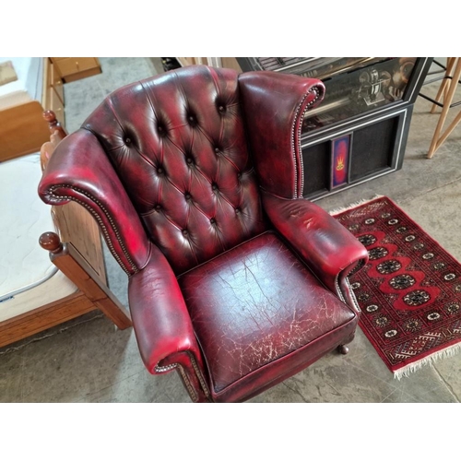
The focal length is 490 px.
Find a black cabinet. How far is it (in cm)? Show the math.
Location: (354, 116)
Opposite edges: (313, 199), (382, 57)
Span in the image = √((382 - 313)² + (199 - 57)²) = 158 px
Physical span ≈ 67.7 cm
Depth = focal length · physical span / span in the image = 490 · 67.7 / 158 = 210.0 cm
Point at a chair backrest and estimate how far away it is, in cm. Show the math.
Location: (183, 160)
Opposite edges: (152, 79), (218, 253)
Span in the image = √((218 - 152)² + (253 - 79)²) = 186 px
Physical span ≈ 59.1 cm
Depth = focal length · physical span / span in the image = 490 · 59.1 / 186 = 155.7 cm
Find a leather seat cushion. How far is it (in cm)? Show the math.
Location: (261, 315)
Opposite edges: (189, 310), (357, 321)
Span in the image = √((357 - 189)² + (321 - 310)²) = 168 px
Physical span ≈ 50.2 cm
Depth = focal length · physical span / span in the image = 490 · 50.2 / 168 = 146.4 cm
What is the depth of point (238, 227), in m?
1.707
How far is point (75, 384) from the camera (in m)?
1.833
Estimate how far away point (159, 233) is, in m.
1.602
